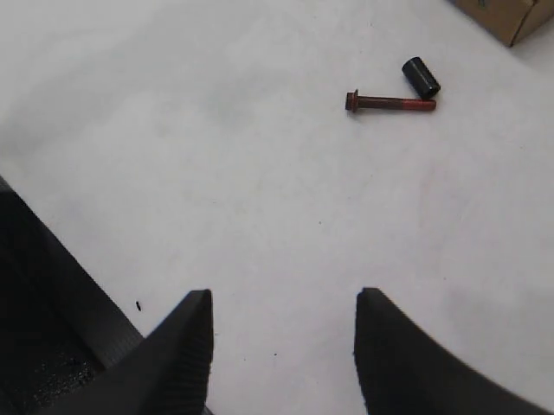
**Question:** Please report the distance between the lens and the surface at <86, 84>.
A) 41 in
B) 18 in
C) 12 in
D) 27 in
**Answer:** B) 18 in

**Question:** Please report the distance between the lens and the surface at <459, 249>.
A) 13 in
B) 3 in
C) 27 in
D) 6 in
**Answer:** A) 13 in

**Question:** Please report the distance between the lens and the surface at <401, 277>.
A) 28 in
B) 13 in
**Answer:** B) 13 in

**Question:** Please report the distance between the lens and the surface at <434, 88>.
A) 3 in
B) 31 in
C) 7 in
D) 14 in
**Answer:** D) 14 in

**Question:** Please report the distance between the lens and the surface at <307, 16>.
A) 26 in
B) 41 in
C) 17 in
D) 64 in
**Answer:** C) 17 in

